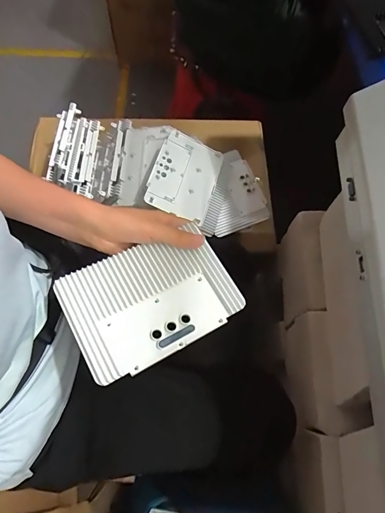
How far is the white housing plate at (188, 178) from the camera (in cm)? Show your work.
Edge pixels: (199, 141), (169, 213)
Real span ≈ 16.4 cm
Span in the image = √((199 − 169)² + (213 − 141)²) = 78 px
Focal length ≈ 340 px
Distance = focal length × real span ÷ span in the image = 340 × 16.4 ÷ 78 = 71.5 cm
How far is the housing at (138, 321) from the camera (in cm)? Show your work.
Edge pixels: (73, 336), (225, 268)
Real span ≈ 19.1 cm
Span in the image = √((225 − 73)² + (336 − 268)²) = 167 px
Distance = focal length × real span ÷ span in the image = 340 × 19.1 ÷ 167 = 38.9 cm
